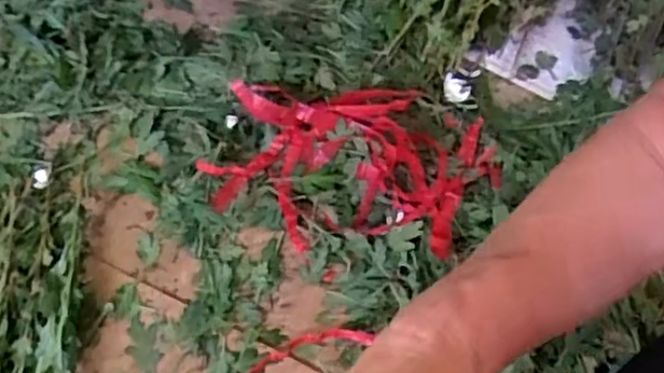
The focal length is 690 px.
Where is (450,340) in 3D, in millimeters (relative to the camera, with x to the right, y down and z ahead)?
(46, 60, 270)

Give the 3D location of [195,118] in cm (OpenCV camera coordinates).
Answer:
(-16.0, -8.0, 81.4)

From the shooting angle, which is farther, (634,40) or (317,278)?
(634,40)

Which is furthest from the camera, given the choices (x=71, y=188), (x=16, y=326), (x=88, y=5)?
(x=88, y=5)

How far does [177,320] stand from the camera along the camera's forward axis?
73.0cm

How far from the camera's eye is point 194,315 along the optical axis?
732 millimetres

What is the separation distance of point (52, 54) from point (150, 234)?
259 mm

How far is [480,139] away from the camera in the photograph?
0.807 metres

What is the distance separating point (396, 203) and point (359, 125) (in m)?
0.098

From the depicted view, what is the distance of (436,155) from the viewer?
30.85 inches

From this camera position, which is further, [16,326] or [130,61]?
[130,61]

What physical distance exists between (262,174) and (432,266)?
214 millimetres

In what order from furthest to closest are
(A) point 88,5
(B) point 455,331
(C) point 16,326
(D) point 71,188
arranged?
(A) point 88,5, (D) point 71,188, (C) point 16,326, (B) point 455,331

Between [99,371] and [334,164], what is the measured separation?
0.332 metres

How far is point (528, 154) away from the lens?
80.8 cm

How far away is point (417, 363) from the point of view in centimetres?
26.1

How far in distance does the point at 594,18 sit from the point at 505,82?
14.7 centimetres

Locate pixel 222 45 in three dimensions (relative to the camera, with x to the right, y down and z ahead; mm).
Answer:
(-132, -170, 837)

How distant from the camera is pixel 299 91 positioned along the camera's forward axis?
80.2cm

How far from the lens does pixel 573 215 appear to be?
1.035 feet

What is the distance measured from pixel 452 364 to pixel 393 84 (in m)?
0.598

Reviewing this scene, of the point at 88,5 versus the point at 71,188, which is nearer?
the point at 71,188

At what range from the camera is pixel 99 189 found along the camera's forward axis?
782 mm
